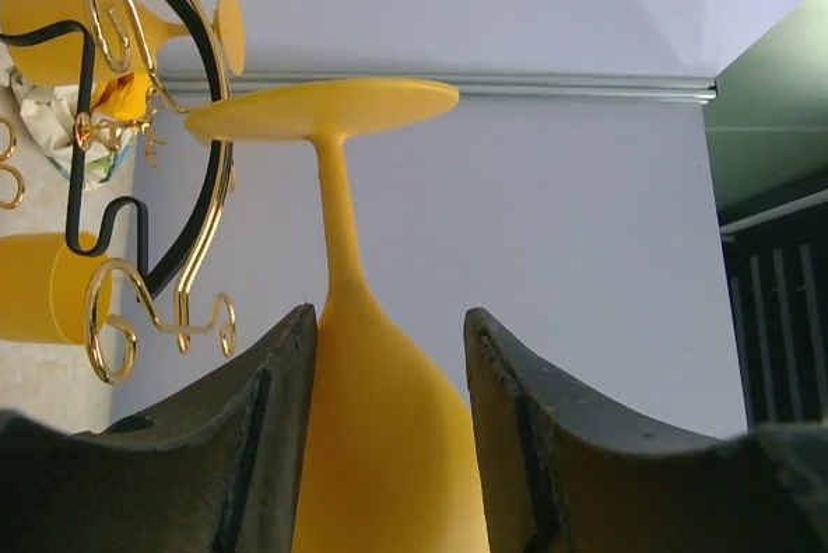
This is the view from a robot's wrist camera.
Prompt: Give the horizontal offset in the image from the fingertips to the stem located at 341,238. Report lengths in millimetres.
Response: 14 millimetres to the left

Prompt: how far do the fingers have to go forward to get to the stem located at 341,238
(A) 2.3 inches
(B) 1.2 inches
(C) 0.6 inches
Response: C

